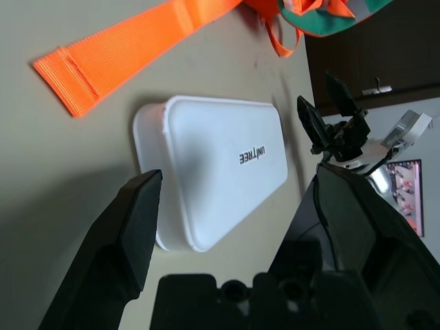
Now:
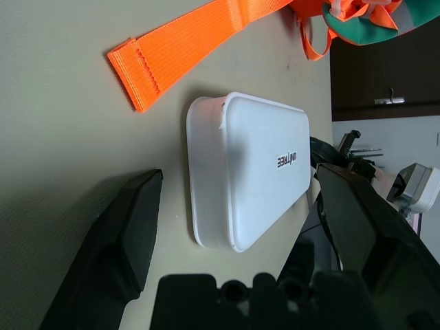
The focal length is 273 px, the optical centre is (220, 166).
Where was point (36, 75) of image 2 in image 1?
out of view
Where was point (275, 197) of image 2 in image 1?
[238, 190]
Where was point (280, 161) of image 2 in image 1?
[243, 158]
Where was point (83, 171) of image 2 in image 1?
[14, 178]
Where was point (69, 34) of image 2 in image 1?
out of view
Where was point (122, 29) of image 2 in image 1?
[48, 40]
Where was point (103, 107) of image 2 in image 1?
[33, 115]
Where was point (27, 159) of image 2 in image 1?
out of view
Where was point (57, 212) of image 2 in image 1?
out of view
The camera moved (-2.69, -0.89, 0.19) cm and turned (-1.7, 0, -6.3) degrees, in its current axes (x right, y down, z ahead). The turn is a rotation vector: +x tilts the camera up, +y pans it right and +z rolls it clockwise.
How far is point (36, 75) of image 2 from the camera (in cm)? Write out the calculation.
Match in image 1: out of view, so can't triangulate
Depth by eye ≈ 8.6 cm
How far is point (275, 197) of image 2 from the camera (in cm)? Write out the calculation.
Match in image 1: (238, 190)
Lens distortion: small
Without the rotation = (238, 190) rotated by (1.7, 0, 6.3) degrees = (236, 184)
Parallax in x = 236 - 275 = -39 px
Pixels from centre = 236 - 220 = 16 px
Depth = (focal length · move right - pixels from centre · move ahead) / parallax = (273 · (-2.69) - 16 · 0.19) / (-39) = (-734.37 - 3.04) / (-39) = -737.41 / (-39) = 18.9 cm
